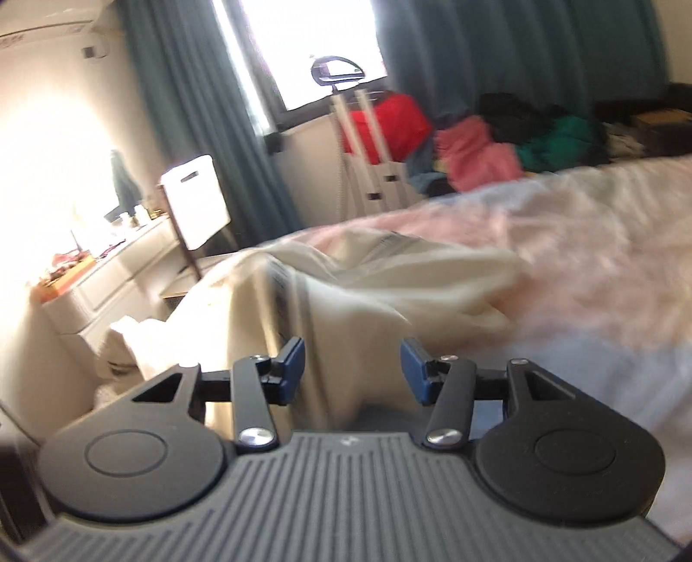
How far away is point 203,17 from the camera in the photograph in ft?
4.165

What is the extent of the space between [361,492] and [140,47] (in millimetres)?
2429

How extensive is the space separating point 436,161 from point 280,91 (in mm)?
1018

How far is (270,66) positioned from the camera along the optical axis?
1.545 metres

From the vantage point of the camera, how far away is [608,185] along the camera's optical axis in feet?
1.432

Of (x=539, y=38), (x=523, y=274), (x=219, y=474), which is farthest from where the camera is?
(x=539, y=38)

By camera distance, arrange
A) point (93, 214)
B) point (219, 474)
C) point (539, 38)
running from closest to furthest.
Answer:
point (219, 474) → point (539, 38) → point (93, 214)

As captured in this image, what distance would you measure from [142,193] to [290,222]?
0.946m

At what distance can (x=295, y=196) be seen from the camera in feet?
6.058

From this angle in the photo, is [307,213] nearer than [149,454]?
No

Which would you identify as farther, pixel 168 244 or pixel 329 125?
pixel 329 125

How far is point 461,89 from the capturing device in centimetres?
125.1

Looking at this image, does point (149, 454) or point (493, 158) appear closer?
point (149, 454)

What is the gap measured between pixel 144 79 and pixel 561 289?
2.393 metres

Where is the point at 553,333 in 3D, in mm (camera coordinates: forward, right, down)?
(277, 206, 66)

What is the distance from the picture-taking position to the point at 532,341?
0.281m

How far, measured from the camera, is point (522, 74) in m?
1.142

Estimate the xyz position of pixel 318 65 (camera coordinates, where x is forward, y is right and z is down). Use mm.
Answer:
(920, -113, -687)

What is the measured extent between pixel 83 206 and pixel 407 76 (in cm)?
180.7

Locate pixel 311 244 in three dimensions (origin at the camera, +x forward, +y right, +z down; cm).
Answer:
(59.6, -7.6, -4.7)

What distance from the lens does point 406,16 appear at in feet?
3.654

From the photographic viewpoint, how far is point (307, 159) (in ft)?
5.614

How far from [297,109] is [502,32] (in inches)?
46.10
